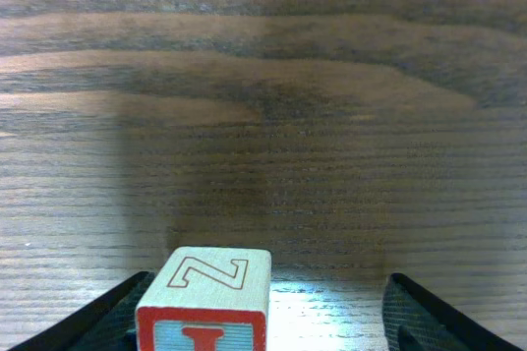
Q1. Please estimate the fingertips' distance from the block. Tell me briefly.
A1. My estimate: 2.7 cm.

